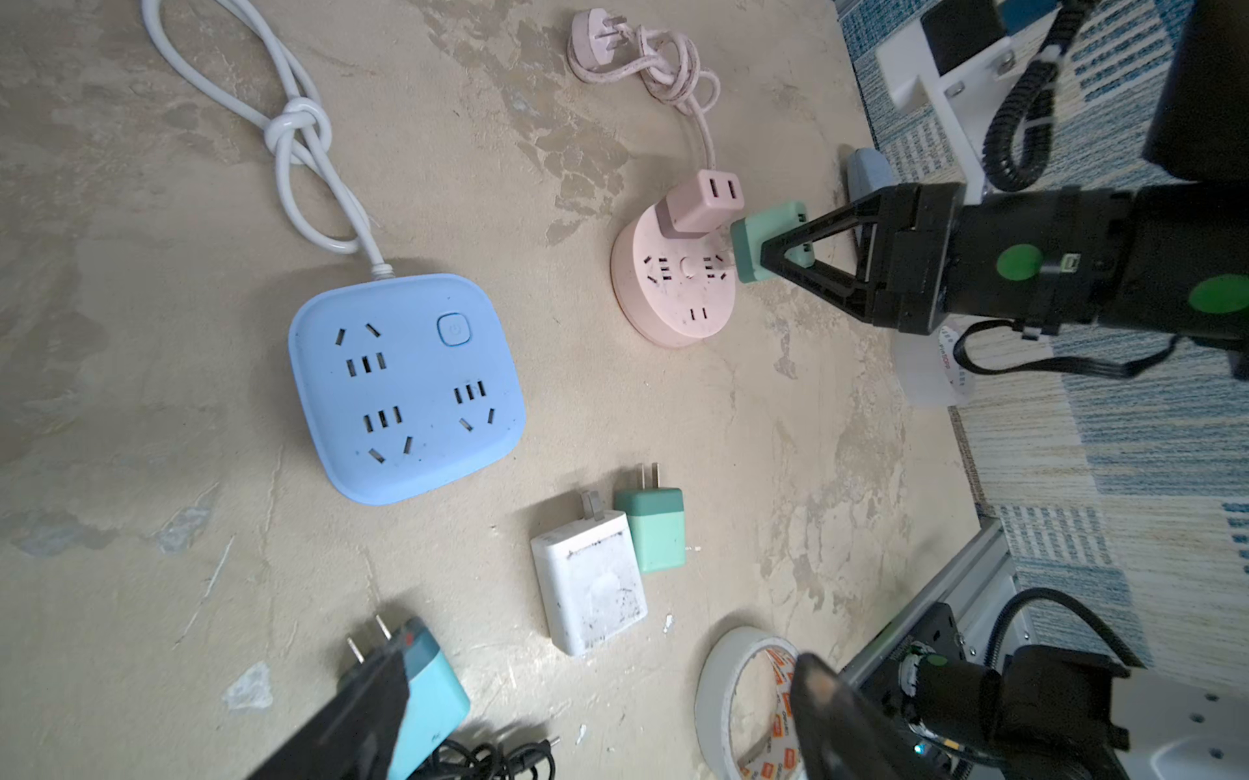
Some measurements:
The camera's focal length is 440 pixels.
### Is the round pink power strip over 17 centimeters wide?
No

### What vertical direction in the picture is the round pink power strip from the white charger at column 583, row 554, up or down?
Up

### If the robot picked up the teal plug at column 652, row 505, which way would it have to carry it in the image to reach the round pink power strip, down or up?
Up

